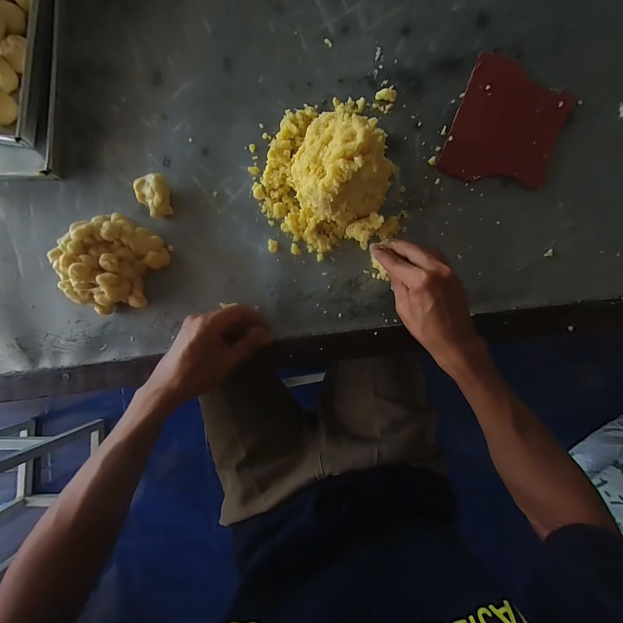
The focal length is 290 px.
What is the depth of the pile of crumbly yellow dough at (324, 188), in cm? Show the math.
Edge pixels: (316, 108), (317, 257)
Real size ≈ 17.6 cm
Apparent size = √((317 − 316)² + (257 − 108)²) = 149 px
Depth = focal length × real size / apparent size = 290 × 17.6 / 149 = 34.3 cm
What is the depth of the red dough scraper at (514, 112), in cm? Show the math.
Edge pixels: (512, 59), (464, 181)
Real size ≈ 17.6 cm
Apparent size = √((512 − 464)² + (181 − 59)²) = 131 px
Depth = focal length × real size / apparent size = 290 × 17.6 / 131 = 39.0 cm
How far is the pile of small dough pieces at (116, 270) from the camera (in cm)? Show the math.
Edge pixels: (49, 250), (145, 306)
Real size ≈ 14.1 cm
Apparent size = √((145 − 49)² + (306 − 250)²) = 111 px
Depth = focal length × real size / apparent size = 290 × 14.1 / 111 = 36.8 cm
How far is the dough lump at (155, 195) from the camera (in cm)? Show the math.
Edge pixels: (147, 174), (162, 218)
Real size ≈ 6.1 cm
Apparent size = √((162 − 147)² + (218 − 174)²) = 46 px
Depth = focal length × real size / apparent size = 290 × 6.1 / 46 = 38.5 cm
